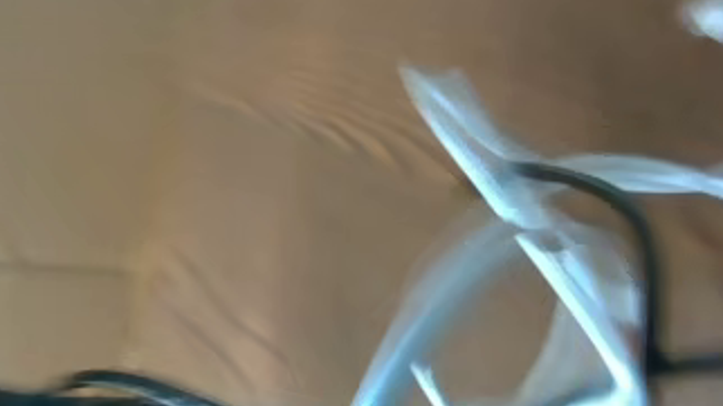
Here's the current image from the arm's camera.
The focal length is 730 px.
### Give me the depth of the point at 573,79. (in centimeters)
37

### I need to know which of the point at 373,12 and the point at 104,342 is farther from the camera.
point at 104,342

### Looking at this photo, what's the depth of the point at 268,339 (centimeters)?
63

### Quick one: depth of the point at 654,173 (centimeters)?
33

